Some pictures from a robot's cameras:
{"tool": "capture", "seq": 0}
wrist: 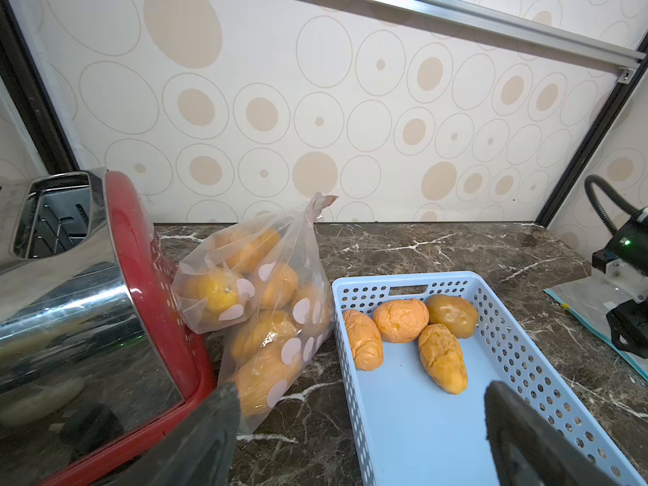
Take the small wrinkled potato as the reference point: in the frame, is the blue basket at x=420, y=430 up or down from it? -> Down
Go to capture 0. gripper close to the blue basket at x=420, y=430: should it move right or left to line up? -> Right
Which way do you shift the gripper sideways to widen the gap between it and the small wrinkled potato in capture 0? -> Left
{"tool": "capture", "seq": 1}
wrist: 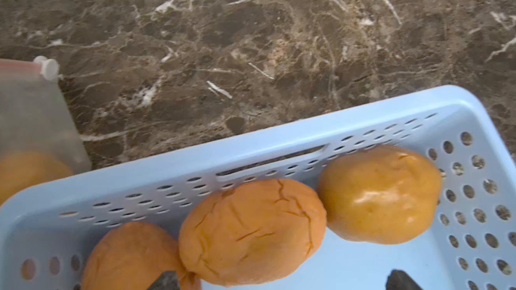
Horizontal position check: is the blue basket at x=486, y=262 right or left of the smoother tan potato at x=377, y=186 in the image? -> Right
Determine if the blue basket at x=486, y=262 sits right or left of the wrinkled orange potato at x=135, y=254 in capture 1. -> Right
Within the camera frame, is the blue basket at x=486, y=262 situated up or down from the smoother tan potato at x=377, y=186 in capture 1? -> Down
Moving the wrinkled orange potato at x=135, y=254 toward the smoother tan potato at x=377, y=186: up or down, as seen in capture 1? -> Up
